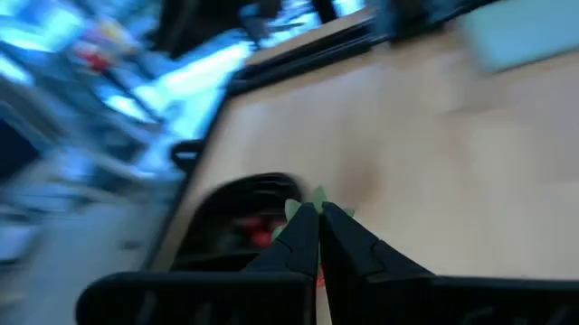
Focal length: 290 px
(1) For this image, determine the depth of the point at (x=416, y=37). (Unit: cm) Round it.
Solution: 45
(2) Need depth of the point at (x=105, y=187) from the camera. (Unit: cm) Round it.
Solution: 155
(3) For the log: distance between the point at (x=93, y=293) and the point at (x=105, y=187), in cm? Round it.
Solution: 180
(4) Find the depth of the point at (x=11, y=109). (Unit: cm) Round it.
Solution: 156
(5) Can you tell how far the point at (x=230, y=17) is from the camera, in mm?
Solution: 301
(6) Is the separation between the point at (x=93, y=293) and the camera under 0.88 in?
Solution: Nope
